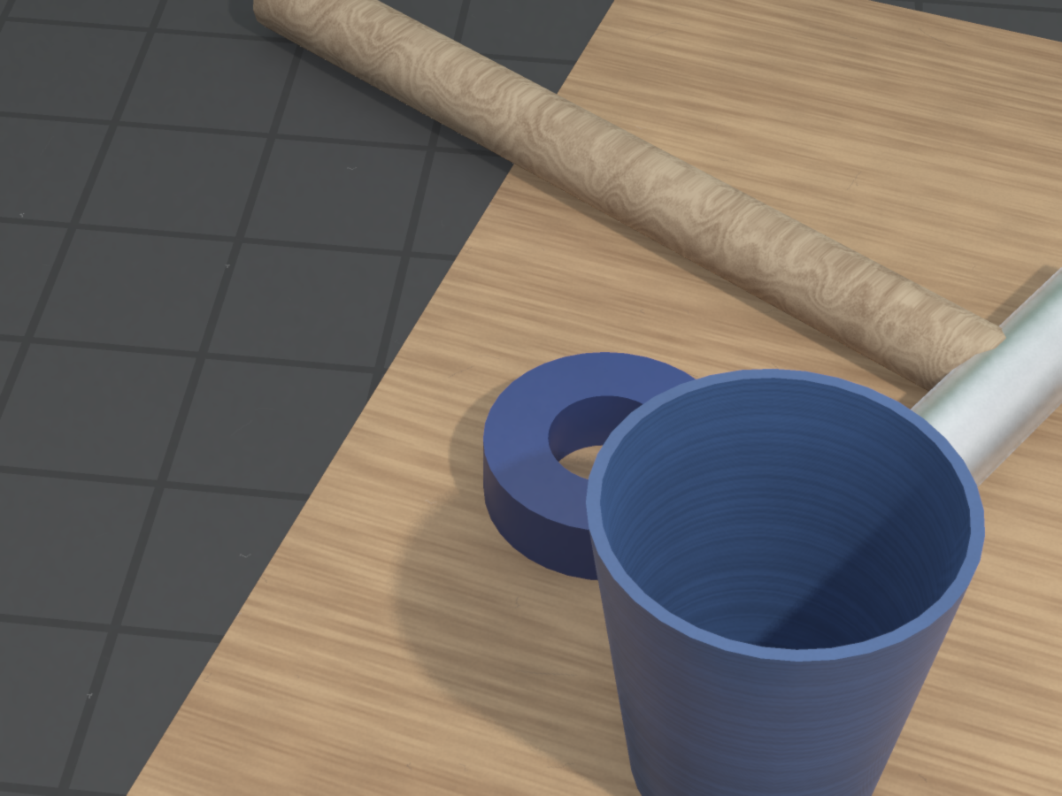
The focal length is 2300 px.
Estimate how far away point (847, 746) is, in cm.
49.5
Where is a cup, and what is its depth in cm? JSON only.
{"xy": [775, 563], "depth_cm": 55.1}
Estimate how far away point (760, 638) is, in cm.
56.5
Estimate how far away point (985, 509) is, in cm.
61.2
